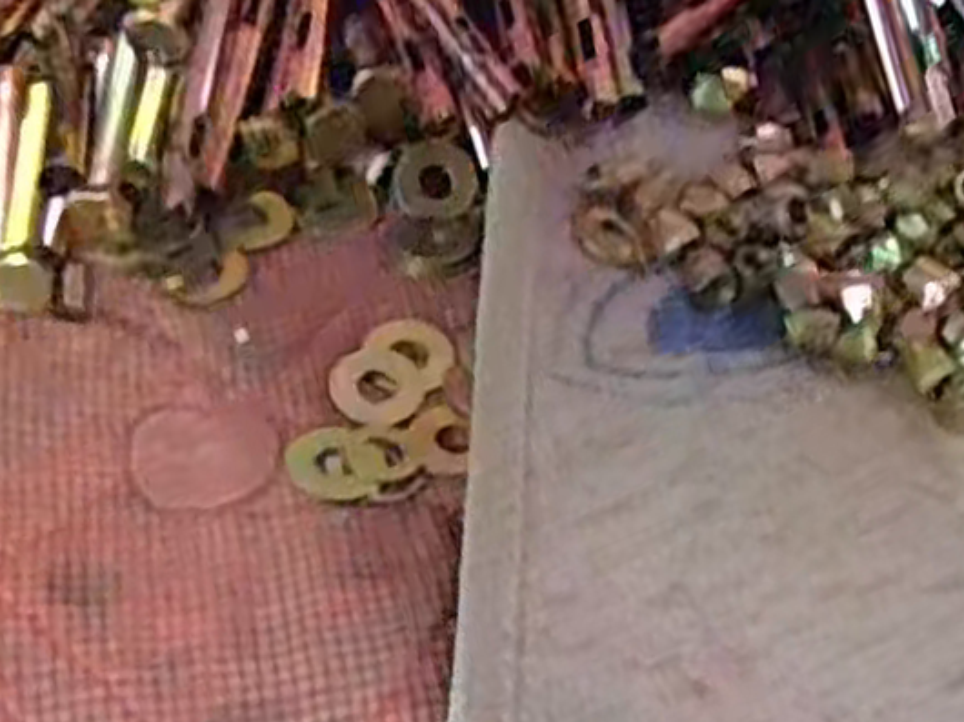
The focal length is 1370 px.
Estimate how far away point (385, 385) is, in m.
0.35
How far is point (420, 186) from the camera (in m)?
0.41
